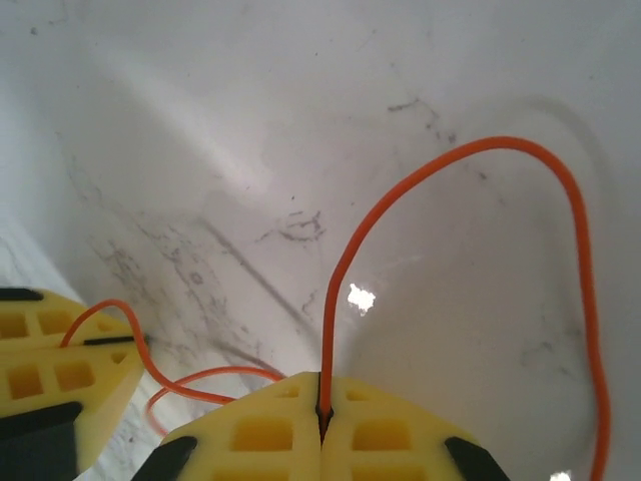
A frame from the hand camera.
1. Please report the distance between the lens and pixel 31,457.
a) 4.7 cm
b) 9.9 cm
b) 9.9 cm
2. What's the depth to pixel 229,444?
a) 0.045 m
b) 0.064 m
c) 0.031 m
b) 0.064 m
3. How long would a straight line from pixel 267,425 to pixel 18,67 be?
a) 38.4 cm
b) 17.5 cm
b) 17.5 cm
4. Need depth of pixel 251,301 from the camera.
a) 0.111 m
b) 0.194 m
a) 0.111 m
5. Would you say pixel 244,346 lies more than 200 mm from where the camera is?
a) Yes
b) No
b) No
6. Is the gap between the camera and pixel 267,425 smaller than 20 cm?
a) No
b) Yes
b) Yes
